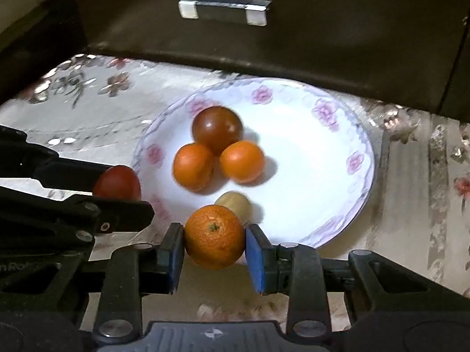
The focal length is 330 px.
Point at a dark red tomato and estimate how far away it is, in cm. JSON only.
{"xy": [217, 127], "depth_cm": 25.3}
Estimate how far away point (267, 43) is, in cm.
31.3
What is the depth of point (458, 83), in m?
0.240
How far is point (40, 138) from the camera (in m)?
0.331
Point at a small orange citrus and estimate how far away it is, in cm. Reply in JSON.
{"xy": [215, 238], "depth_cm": 13.1}
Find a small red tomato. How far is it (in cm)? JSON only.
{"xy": [118, 182], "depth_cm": 18.1}
